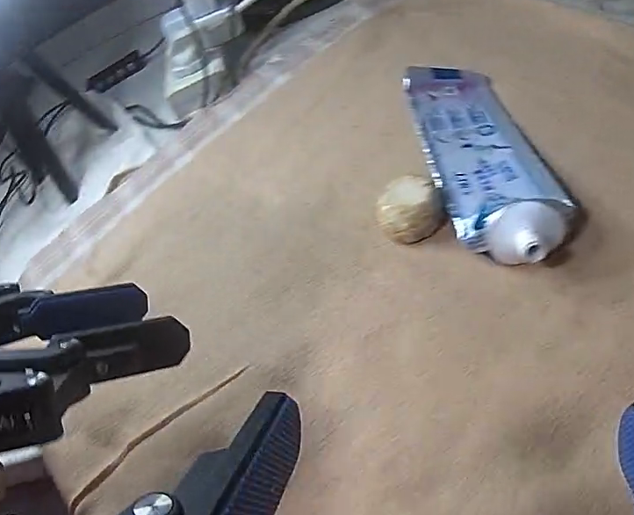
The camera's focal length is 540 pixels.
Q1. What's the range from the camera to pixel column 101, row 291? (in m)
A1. 0.230

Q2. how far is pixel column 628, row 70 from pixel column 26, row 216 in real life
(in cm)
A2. 51.2

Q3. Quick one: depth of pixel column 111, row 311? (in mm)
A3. 234

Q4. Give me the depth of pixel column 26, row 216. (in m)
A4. 0.460

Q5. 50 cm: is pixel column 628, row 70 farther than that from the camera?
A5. No

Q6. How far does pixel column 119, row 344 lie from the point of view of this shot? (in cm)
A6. 18.6

